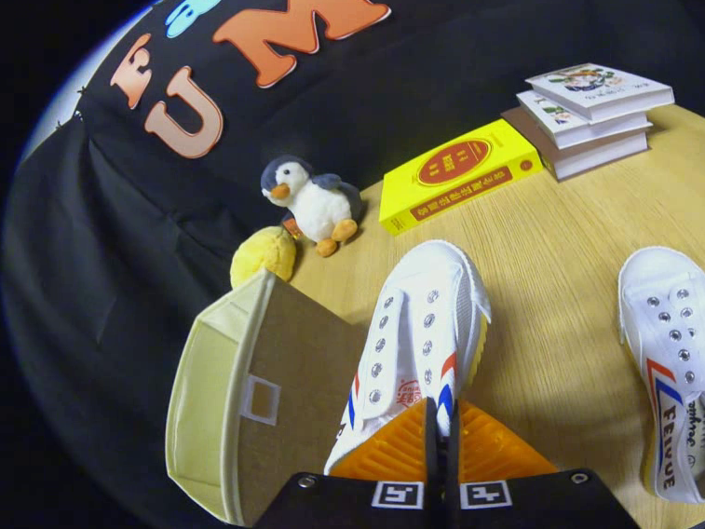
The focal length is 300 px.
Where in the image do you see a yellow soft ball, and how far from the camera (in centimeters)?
[264, 253], 61.7 centimeters

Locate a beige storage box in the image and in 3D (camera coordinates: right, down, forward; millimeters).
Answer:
(245, 395), at (-83, 102, 192)

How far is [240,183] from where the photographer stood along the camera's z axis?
886 millimetres

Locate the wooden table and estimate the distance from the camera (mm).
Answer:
(571, 246), 255 mm

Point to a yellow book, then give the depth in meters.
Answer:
(454,176), 0.423 meters

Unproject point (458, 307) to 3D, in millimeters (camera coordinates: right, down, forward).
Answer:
(55, 26, 153)

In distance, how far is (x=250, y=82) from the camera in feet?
2.017

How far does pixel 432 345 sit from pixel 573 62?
729mm

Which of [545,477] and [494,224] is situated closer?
[545,477]

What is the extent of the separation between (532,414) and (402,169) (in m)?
0.529

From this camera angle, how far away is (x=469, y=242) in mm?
366

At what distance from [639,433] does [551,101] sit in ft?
1.713

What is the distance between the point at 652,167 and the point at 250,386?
1.655ft

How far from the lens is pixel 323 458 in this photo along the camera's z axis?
20.1 centimetres

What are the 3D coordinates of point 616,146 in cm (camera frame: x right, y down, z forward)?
(32.5, -19.0, 25.8)

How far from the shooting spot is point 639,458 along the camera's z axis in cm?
9.2

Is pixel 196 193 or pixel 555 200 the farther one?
pixel 196 193

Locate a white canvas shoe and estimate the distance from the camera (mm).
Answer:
[422, 320], 167 mm

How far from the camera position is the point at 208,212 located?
1.023 meters

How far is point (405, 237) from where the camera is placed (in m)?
0.472

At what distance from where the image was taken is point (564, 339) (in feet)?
0.664

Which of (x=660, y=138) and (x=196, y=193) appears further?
(x=196, y=193)

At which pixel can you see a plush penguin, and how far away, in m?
[315,201], 0.554 m
